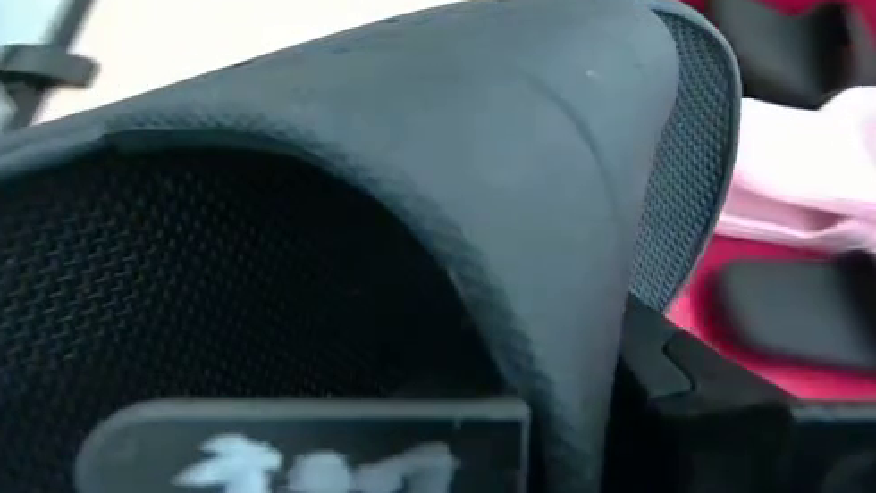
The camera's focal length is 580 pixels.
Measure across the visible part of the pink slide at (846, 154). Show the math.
Physical size ~ 13.4 cm
Endpoints: (844, 249), (849, 90)
Size in pixels = sqrt((849 - 844)**2 + (249 - 90)**2) = 159 px
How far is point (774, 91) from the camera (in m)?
0.466
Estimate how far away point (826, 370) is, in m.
0.438
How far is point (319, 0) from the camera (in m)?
0.511
